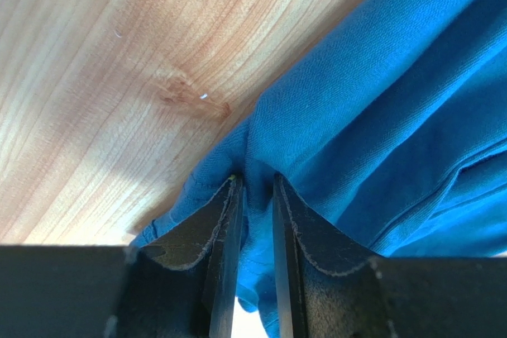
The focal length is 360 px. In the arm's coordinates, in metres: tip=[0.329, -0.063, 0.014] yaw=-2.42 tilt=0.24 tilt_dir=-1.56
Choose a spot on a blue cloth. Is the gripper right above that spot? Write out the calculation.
Blue cloth: pixel (400, 87)
Going straight down, the gripper lands at: (257, 186)
Error right in the image ≈ 0.051 m
Error up in the image ≈ 0.043 m
Image right, in the arm's axes = (cos(yaw), sin(yaw)) = (cos(-2.42), sin(-2.42)) = (-0.751, -0.661)
Image up, in the arm's axes = (-sin(yaw), cos(yaw)) = (0.661, -0.751)
Move = error right · image right + error up · image up = 0.051 · (-0.751, -0.661) + 0.043 · (0.661, -0.751) = (-0.010, -0.066) m
New position = tip + move = (0.329, -0.063) + (-0.010, -0.066) = (0.319, -0.129) m
Distance to move = √((-0.010)² + (-0.066)²) = 0.067 m
Lined up (within 0.02 m)? 0.067 ≥ 0.02, so no
